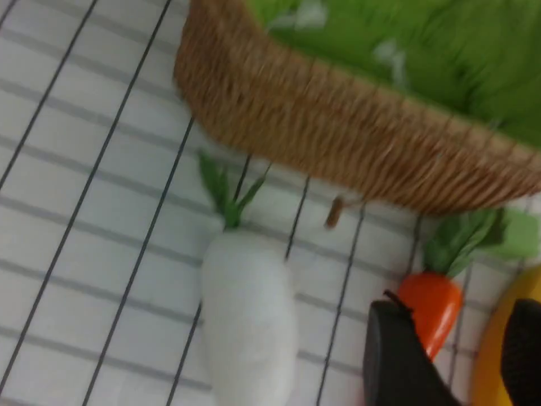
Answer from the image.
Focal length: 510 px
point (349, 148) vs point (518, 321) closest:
Point (518, 321).
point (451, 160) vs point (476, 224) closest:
Point (451, 160).
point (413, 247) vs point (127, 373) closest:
Point (127, 373).
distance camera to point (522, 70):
0.39 m.
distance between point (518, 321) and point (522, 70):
0.34 m.
